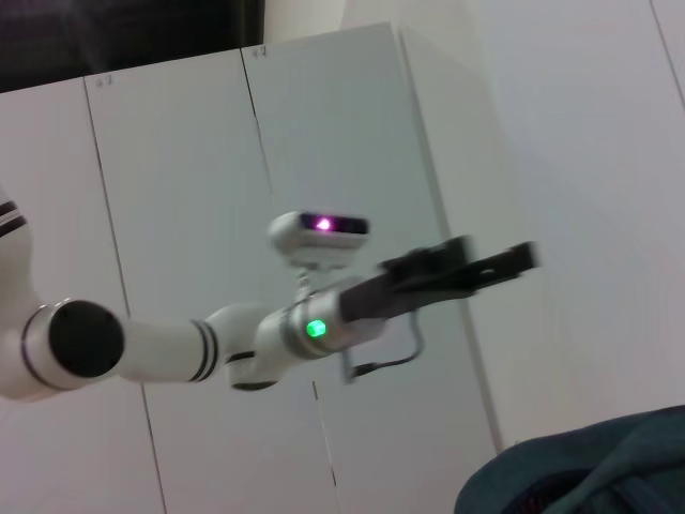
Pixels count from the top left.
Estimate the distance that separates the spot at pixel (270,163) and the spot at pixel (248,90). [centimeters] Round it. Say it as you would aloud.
Twenty centimetres
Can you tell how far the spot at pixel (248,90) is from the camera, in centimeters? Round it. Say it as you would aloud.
One hundred sixty-two centimetres
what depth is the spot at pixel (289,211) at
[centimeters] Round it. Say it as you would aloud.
One hundred fifty-six centimetres
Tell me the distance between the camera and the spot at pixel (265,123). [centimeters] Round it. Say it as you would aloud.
One hundred sixty centimetres
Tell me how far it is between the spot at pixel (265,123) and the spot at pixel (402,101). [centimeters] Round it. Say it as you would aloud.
Thirty-five centimetres
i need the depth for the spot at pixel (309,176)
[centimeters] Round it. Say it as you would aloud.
One hundred fifty-eight centimetres
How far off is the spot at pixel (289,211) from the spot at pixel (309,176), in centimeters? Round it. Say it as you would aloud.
Ten centimetres
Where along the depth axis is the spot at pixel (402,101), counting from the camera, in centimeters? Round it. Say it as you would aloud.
One hundred sixty-three centimetres
